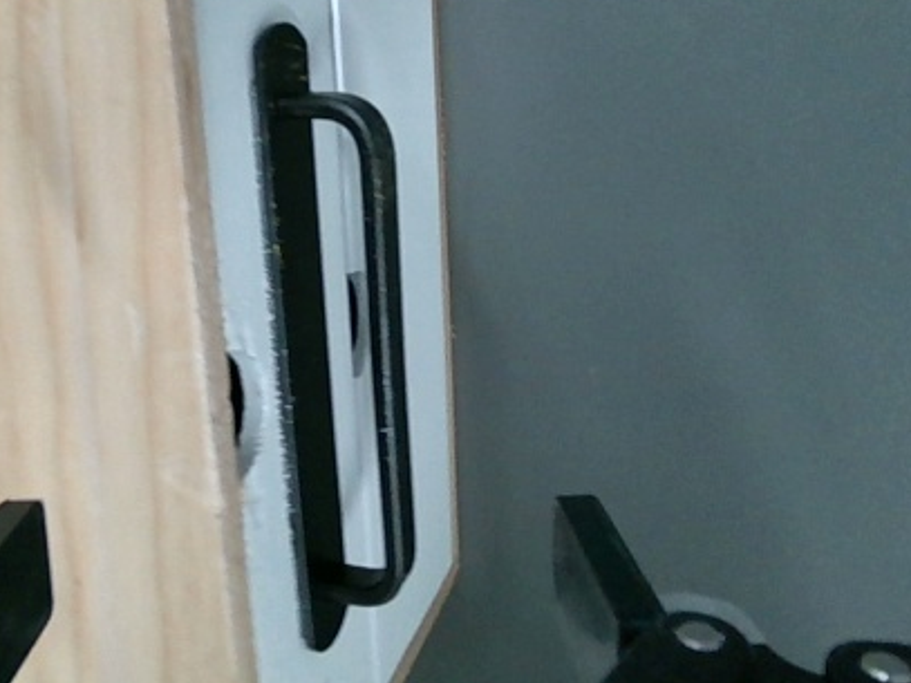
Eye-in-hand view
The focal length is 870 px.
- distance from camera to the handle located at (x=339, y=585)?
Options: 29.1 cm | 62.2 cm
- 29.1 cm
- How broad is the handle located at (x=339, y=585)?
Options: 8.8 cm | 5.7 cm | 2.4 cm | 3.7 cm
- 3.7 cm
